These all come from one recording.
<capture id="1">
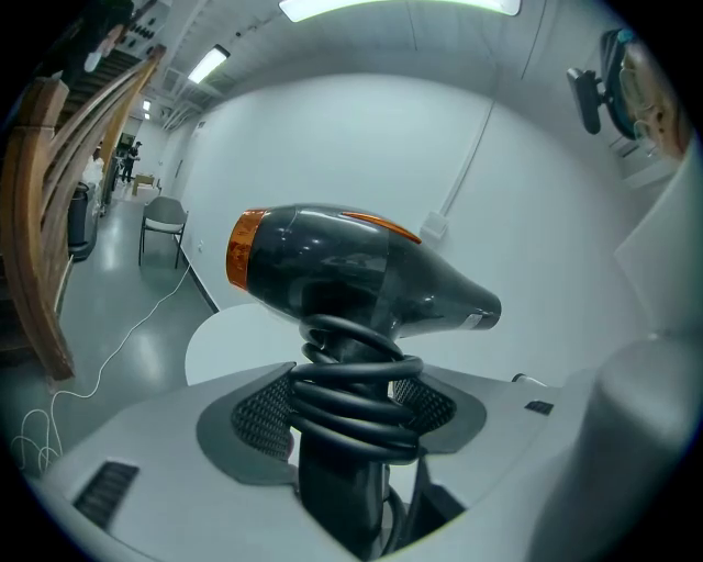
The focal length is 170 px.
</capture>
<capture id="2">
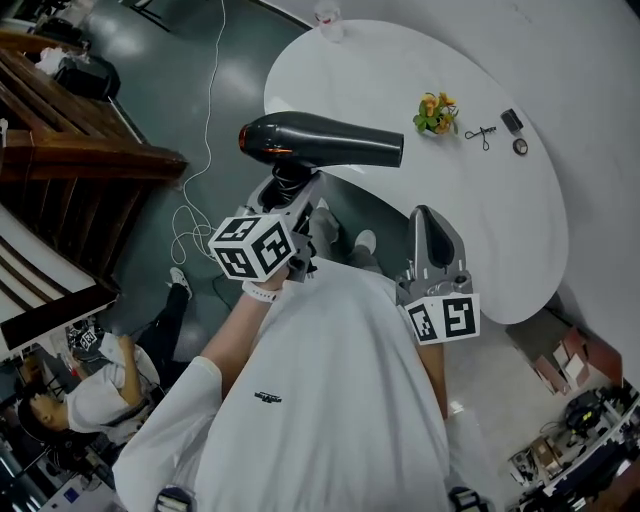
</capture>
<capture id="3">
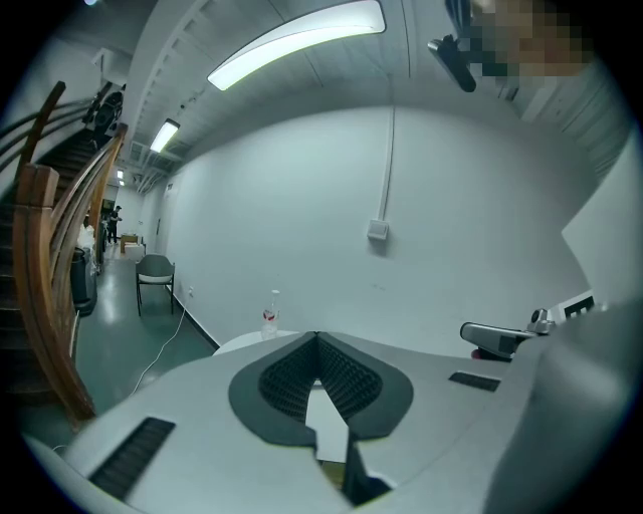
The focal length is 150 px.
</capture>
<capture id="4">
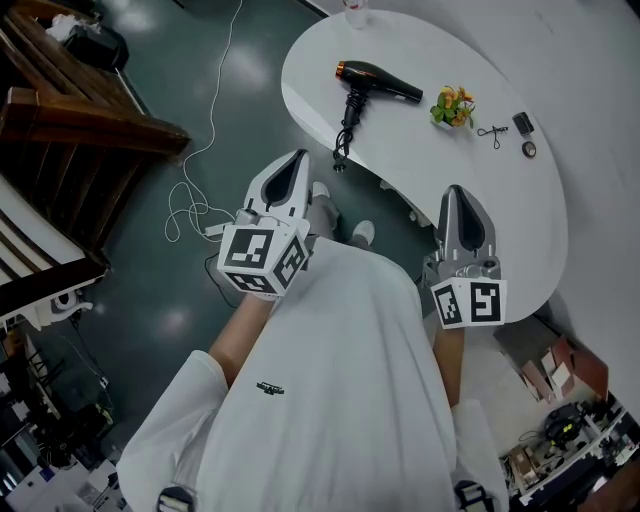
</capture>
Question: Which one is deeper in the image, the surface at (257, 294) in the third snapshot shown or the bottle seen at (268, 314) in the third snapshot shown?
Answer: the surface at (257, 294) in the third snapshot shown

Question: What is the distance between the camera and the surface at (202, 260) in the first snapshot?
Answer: approximately 133.1 cm

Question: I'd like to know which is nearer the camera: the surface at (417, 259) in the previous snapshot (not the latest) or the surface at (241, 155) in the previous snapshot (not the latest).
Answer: the surface at (417, 259) in the previous snapshot (not the latest)

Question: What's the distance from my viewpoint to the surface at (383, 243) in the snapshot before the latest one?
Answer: approximately 69.0 cm

